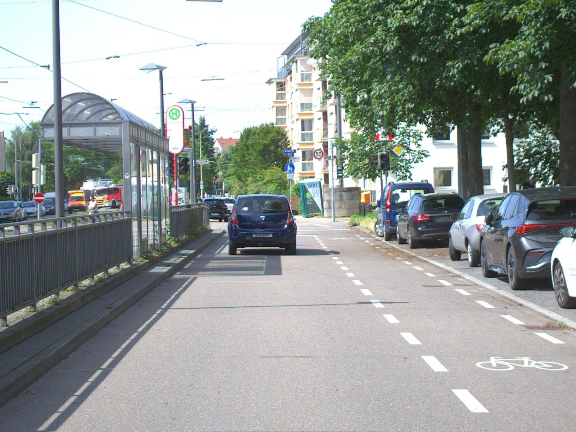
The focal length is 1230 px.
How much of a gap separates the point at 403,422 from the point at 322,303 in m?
9.04

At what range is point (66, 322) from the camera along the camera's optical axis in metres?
13.4

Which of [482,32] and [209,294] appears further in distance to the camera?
[482,32]

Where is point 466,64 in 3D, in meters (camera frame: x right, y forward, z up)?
(4.06, 28.14, 3.43)

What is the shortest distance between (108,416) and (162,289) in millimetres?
11003

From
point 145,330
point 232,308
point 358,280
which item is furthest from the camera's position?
point 358,280

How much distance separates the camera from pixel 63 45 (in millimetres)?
15613

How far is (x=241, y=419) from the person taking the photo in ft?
27.4

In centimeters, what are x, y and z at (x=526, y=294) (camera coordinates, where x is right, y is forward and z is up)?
(359, 1857, -117)

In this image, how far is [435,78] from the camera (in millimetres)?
33193

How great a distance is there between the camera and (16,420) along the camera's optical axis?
830cm

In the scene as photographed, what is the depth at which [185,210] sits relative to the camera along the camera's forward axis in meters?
31.5

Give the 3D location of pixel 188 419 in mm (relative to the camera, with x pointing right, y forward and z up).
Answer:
(-680, 8455, -1385)

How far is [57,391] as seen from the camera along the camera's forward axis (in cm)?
953

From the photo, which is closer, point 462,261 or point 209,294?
point 209,294

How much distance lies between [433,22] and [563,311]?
51.6 feet

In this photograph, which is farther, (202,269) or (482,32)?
(482,32)

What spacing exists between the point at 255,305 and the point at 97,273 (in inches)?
87.4

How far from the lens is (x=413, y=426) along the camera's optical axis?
8.26 metres

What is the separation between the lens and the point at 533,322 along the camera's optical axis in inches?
590

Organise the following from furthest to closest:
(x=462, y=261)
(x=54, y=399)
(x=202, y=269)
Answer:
(x=462, y=261) > (x=202, y=269) > (x=54, y=399)

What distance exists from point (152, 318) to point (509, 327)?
4348 mm

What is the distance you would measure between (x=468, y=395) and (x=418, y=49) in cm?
2071
